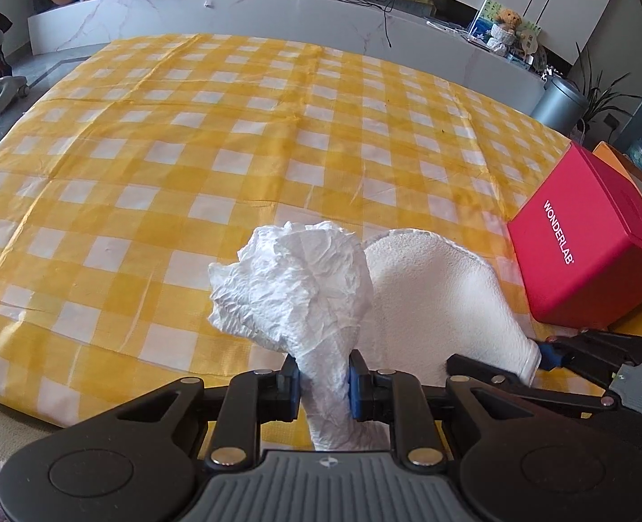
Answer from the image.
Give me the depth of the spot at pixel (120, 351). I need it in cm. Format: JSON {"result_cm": 16.8}
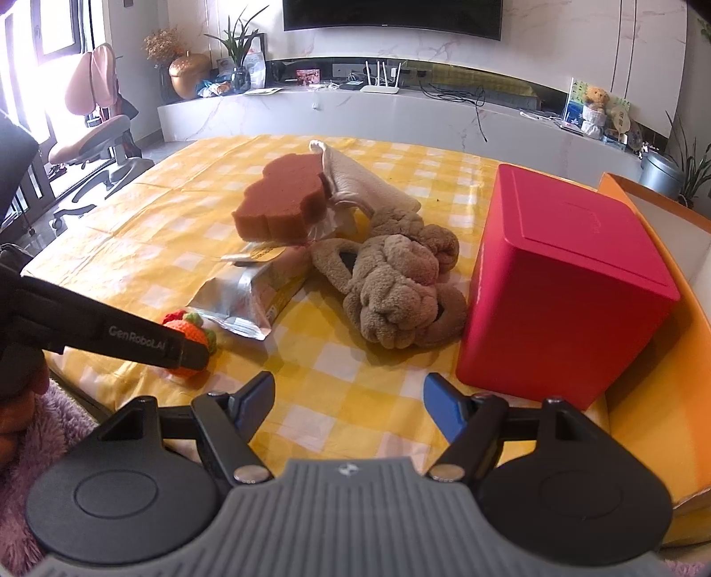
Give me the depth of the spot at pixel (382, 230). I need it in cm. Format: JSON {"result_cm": 27.3}
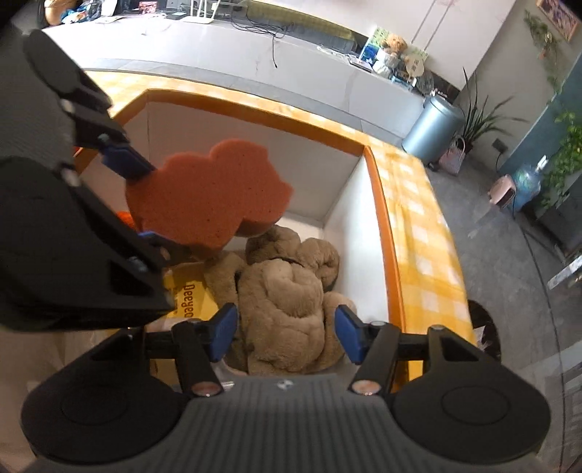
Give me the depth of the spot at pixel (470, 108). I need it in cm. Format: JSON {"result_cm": 141.9}
